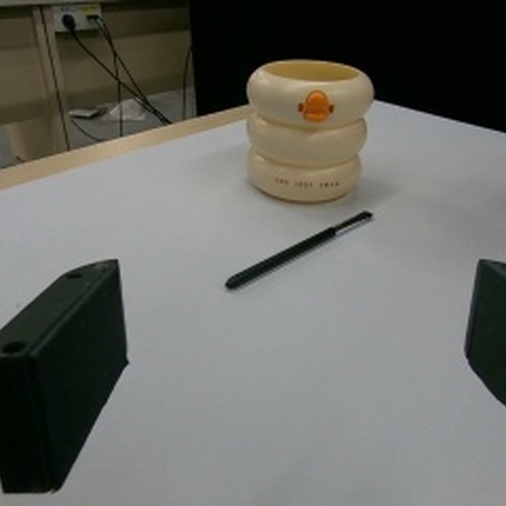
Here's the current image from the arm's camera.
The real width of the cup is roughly 0.096 metres.
